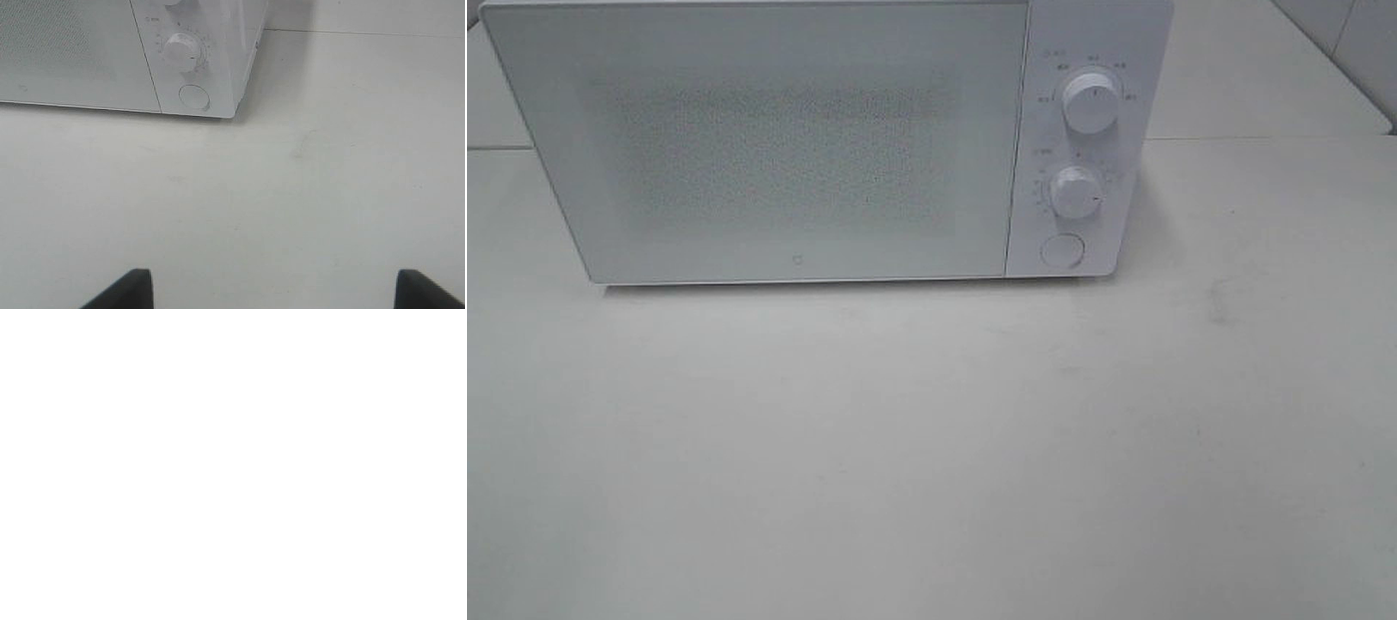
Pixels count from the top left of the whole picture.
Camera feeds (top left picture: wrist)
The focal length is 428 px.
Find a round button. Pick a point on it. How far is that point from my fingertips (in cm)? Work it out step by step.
Where the fingertips would meet: at (275, 298), depth: about 12.0 cm
Round button: at (195, 98), depth: about 51.1 cm
Ahead = object depth - fingertip depth = 51.1 - 12.0 = 39.1 cm
Right of the fingertips: about -9.5 cm
Down from the fingertips: about -13.7 cm
Distance = sqrt(ahead^2 + right^2 + down^2) = sqrt(39.1^2 + (-9.5)^2 + (-13.7)^2) = 42.5 cm
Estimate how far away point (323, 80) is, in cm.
60.2
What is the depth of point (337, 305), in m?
0.379
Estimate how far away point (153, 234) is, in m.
0.433
